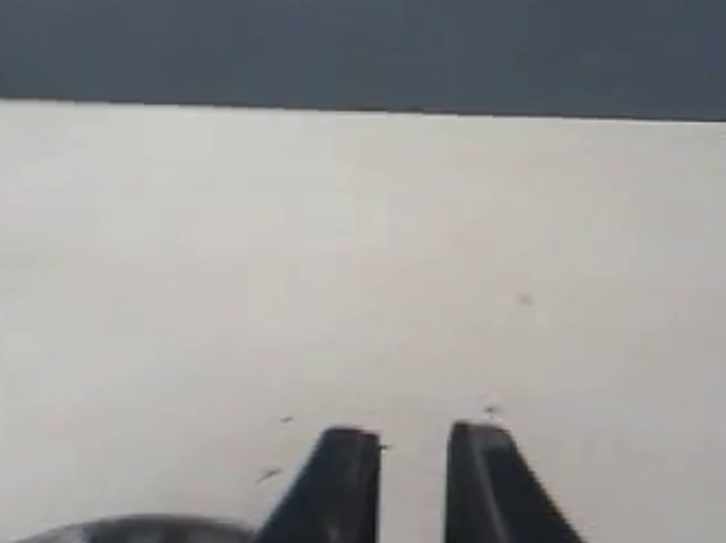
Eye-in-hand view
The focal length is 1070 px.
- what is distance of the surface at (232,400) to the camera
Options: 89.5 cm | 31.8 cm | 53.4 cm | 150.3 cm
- 53.4 cm
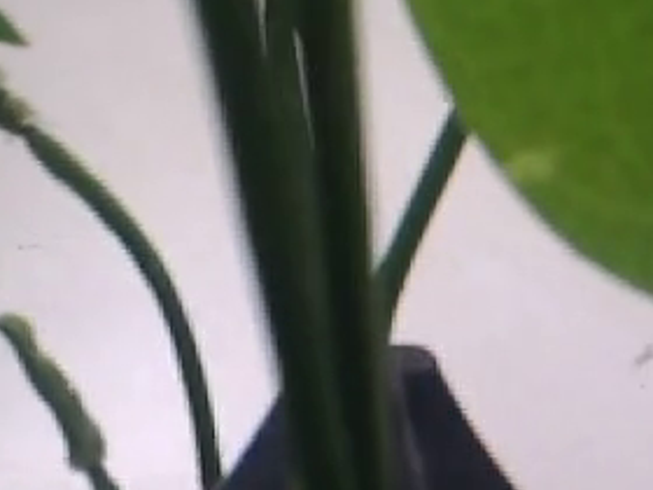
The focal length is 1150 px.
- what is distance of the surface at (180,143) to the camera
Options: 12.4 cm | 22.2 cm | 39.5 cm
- 39.5 cm
